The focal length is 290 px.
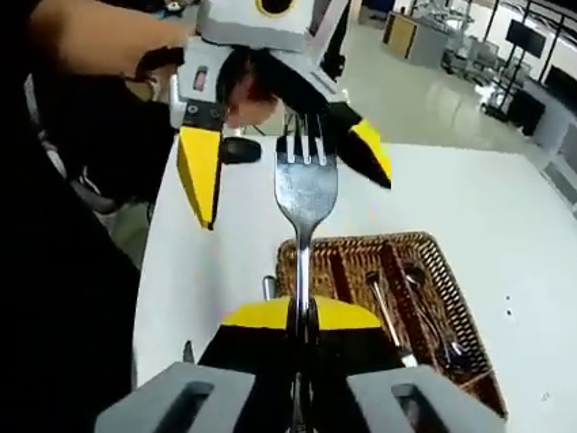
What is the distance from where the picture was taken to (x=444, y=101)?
10.783 ft

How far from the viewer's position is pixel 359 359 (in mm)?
70

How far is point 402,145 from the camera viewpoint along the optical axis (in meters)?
0.705

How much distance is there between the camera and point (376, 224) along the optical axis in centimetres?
50.5

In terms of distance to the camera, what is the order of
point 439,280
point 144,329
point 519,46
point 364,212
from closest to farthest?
1. point 144,329
2. point 439,280
3. point 364,212
4. point 519,46

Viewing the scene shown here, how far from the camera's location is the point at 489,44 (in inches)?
147.00

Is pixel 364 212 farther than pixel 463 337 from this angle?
Yes

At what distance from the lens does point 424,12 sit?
4.055m

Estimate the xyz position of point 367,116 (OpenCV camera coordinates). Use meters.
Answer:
(0.777, -0.974, 2.615)

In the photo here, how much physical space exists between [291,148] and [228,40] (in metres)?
0.101

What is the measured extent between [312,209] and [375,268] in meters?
0.341

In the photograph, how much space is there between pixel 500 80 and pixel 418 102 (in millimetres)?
2399

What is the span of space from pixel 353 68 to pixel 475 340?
154.71 inches

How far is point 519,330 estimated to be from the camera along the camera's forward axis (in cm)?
36.2

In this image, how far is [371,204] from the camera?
1.760 ft

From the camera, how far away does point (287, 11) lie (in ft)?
0.518

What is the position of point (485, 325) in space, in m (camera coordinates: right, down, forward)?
(0.323, 0.199, 0.375)

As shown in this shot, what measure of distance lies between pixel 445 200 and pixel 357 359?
2.007ft

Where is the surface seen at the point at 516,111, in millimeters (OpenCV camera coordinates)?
(3550, -1457, 3177)

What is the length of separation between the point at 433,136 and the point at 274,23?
2880 mm

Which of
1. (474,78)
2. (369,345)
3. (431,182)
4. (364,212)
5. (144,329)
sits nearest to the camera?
(369,345)

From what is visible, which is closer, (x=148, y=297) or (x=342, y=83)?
(x=148, y=297)

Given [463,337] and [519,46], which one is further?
[519,46]
